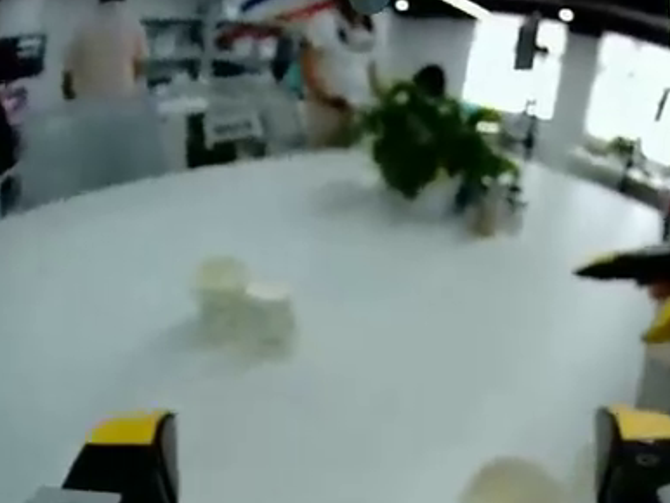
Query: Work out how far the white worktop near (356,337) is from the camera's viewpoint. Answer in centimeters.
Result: 46.2 cm
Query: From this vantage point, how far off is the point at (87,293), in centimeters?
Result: 48.9 cm
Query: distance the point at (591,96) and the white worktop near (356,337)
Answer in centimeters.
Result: 554.5 cm
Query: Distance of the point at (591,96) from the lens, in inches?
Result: 157.6 in
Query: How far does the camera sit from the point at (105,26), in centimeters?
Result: 161.3 cm
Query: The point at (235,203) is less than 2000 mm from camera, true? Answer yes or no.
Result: Yes
